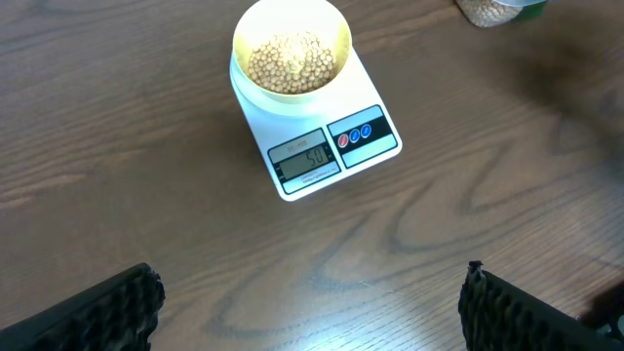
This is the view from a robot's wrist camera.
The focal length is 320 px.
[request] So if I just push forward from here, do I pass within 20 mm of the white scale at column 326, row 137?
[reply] no
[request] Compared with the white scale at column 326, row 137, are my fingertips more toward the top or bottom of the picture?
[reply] bottom
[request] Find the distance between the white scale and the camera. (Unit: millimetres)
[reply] 357
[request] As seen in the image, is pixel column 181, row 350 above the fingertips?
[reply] no
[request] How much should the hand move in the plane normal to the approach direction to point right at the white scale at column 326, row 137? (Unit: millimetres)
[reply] 13 right / 47 down
